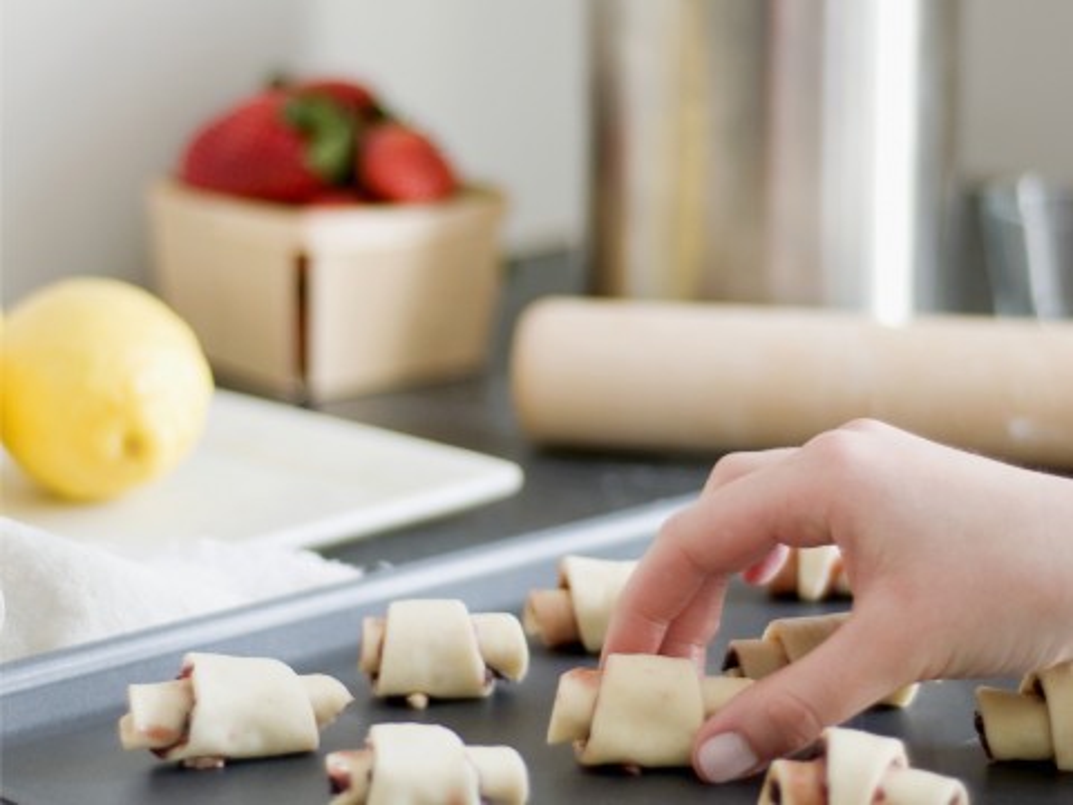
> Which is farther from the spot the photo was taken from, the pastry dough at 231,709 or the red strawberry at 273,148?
The red strawberry is more distant.
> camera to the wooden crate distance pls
About 1.37 m.
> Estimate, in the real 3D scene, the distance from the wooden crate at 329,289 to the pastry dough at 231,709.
Best guess: 0.46 m.
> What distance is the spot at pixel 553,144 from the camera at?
Around 1.72 m.
